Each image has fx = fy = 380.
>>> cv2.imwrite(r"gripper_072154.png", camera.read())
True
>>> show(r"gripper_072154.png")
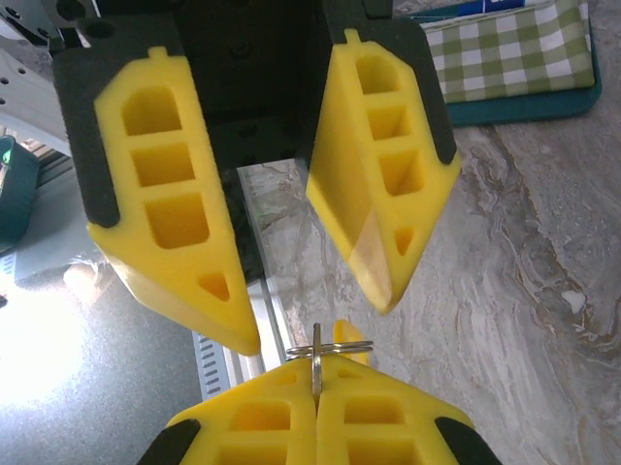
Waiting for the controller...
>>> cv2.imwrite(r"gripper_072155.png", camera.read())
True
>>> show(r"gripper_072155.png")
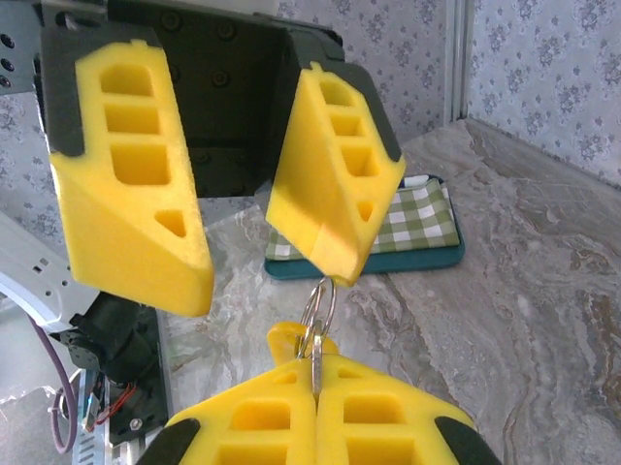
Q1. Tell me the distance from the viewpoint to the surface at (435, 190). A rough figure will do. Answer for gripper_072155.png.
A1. 644 mm.

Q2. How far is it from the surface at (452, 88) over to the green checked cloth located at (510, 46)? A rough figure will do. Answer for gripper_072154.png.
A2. 95 mm.

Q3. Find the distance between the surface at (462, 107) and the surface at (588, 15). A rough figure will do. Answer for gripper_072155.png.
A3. 322 mm.

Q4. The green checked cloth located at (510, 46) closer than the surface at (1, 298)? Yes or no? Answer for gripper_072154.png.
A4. Yes.

